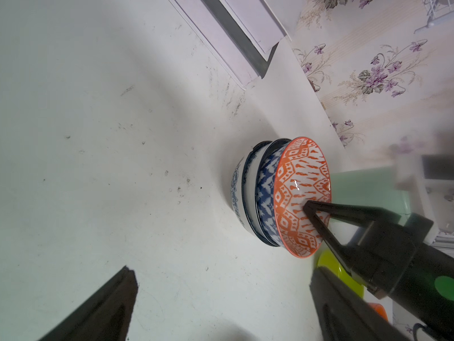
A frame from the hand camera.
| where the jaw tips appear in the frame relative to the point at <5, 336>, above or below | above |
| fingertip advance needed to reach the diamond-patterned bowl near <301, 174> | 15 centimetres |
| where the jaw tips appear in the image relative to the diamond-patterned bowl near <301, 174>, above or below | below |
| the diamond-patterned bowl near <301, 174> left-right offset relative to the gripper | right 10 centimetres |
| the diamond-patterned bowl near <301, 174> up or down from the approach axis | down |
